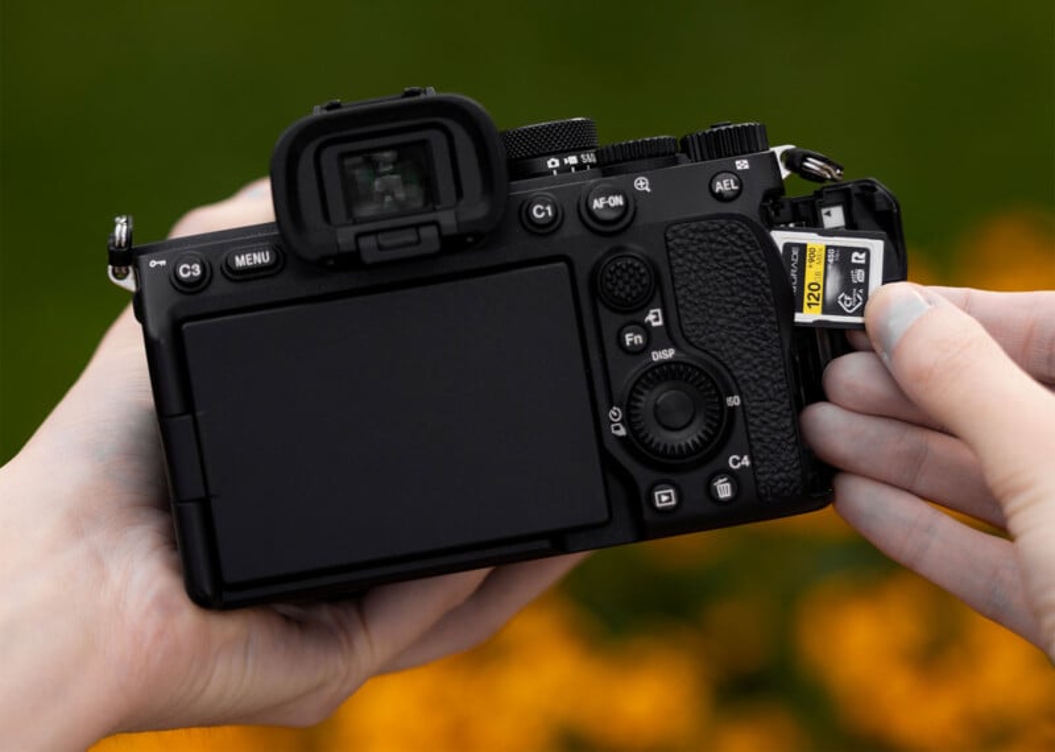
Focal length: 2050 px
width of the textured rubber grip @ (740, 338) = 2 cm
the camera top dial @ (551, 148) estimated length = 2 cm
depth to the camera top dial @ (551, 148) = 40 cm
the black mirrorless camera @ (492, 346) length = 14 cm
